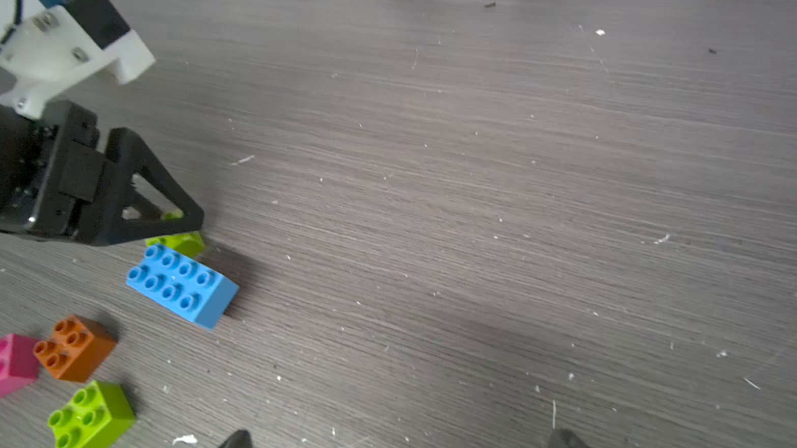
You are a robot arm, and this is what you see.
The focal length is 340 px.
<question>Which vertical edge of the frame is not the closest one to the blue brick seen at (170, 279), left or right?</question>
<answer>right</answer>
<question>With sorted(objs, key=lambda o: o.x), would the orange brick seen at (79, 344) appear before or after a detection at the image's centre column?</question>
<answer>before</answer>
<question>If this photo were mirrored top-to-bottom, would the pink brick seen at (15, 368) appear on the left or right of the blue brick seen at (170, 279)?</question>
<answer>left</answer>
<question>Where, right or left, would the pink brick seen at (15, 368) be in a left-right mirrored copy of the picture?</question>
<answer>right</answer>
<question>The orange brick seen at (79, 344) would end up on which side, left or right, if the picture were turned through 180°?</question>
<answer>right</answer>
